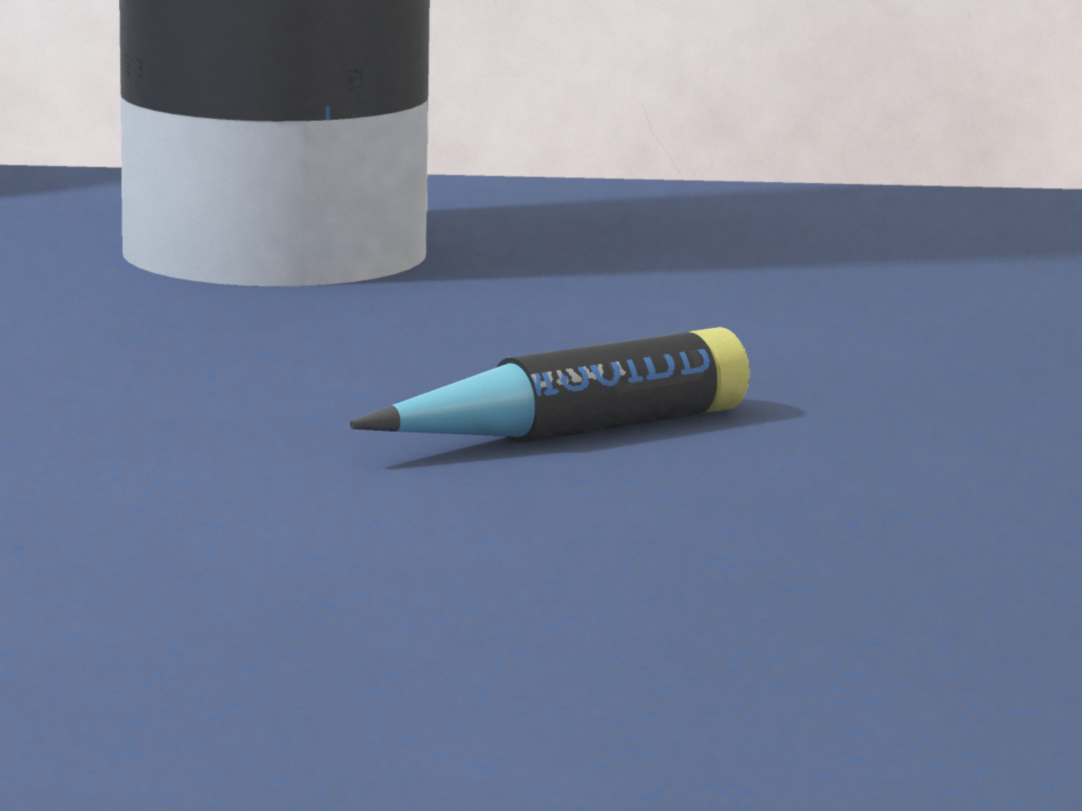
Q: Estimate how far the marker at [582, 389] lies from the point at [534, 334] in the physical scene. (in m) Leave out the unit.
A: 0.091
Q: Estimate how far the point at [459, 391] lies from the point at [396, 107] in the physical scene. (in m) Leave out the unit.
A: 0.162
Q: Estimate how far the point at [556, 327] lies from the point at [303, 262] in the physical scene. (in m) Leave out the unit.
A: 0.071
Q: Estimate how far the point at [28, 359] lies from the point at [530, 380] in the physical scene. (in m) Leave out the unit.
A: 0.126
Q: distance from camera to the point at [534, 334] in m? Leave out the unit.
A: 0.718
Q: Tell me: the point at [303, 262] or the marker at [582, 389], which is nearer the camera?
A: marker at [582, 389]
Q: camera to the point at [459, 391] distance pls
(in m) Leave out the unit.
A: 0.618
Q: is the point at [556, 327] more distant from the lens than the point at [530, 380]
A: yep
